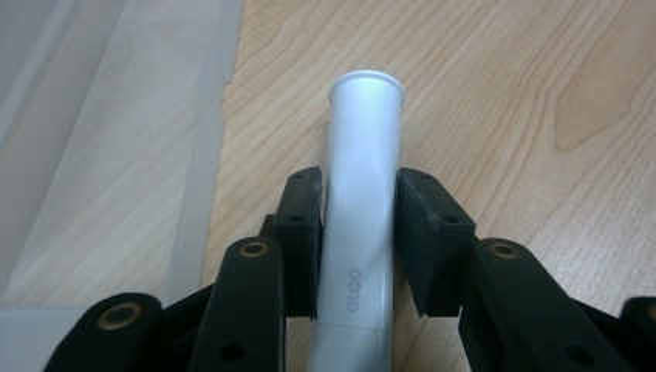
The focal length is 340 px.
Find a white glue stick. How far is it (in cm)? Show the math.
Pixel: (359, 192)
Edge pixels: (326, 220), (392, 223)
Size in the image = √((392 - 326)² + (223 - 220)²) = 66 px
Physical size ≈ 1.7 cm
Distance = focal length · physical size / size in the image = 340 · 1.7 / 66 = 8.8 cm
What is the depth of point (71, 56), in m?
0.150
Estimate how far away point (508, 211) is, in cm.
11.1
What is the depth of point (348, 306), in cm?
7.9
